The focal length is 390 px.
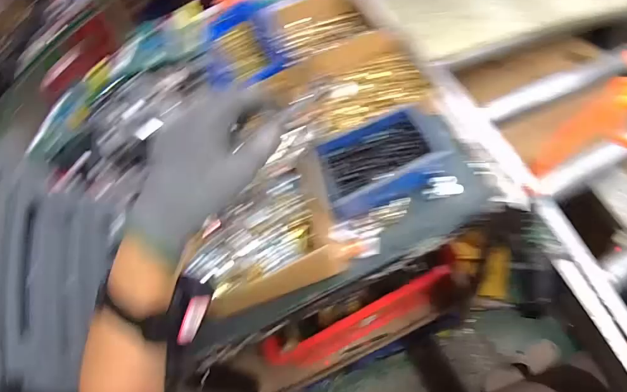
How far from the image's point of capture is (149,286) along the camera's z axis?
0.834ft

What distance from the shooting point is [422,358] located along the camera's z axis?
1040 millimetres

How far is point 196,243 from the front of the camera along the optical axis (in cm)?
47.5

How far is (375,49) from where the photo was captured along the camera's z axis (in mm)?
546

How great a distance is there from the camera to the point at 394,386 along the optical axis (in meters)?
1.008

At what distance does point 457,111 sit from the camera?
1.709ft

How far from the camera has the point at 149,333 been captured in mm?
268

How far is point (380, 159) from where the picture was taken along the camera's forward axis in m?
0.449

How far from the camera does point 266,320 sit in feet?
1.400
